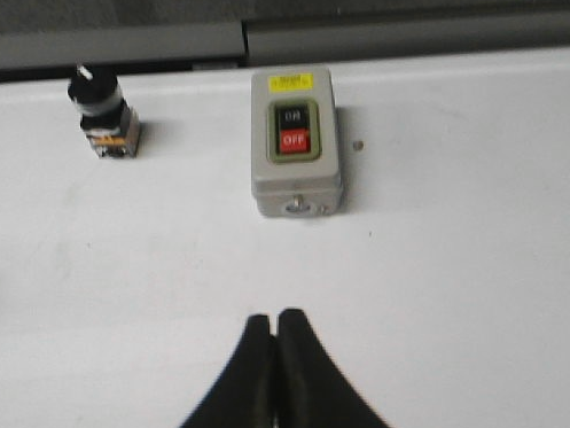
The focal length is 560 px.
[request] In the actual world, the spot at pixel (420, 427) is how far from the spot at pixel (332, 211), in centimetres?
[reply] Approximately 14 cm.
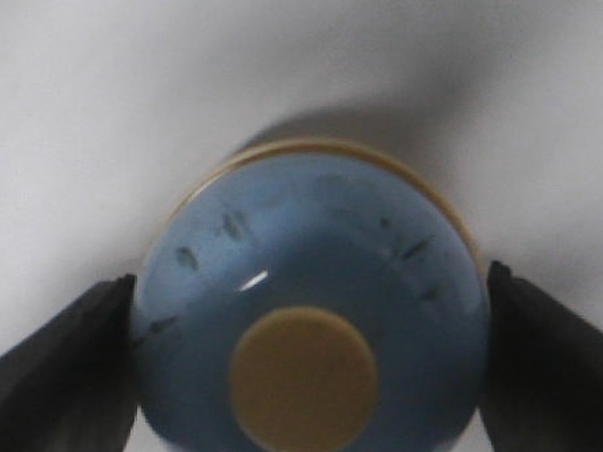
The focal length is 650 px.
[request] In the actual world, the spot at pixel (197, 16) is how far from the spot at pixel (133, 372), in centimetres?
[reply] Approximately 7 cm.
